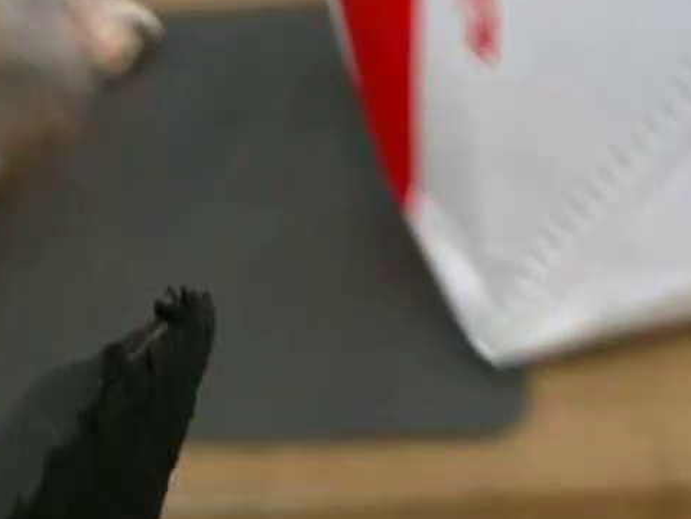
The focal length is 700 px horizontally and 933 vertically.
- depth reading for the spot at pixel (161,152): 15in
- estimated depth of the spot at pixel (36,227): 13in
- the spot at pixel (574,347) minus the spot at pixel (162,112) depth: -8in
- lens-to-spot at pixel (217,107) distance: 16in
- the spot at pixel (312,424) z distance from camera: 8in
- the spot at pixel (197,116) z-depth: 16in
